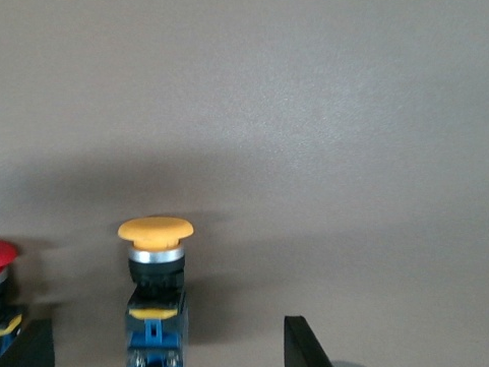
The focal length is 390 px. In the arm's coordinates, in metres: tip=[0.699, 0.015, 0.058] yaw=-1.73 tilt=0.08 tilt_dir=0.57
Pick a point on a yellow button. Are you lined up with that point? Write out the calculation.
Yellow button: pixel (157, 292)
Spot straight below the gripper: (176, 294)
Offset right in the picture ≈ -0.010 m
Offset up in the picture ≈ 0.000 m
Picture right, in the arm's axes = (cos(yaw), sin(yaw)) = (cos(-1.73), sin(-1.73)) = (-0.159, -0.987)
Picture up, in the arm's axes = (-sin(yaw), cos(yaw)) = (0.987, -0.159)
Move = offset right × picture right + offset up × picture up = -0.010 × (-0.159, -0.987) + 0.000 × (0.987, -0.159) = (0.002, 0.010) m
New position = tip + move = (0.699, 0.015) + (0.002, 0.010) = (0.701, 0.025) m
Distance to move = √(0.002² + 0.010²) = 0.010 m
Lined up (within 0.02 m)? 0.010 < 0.02, so yes
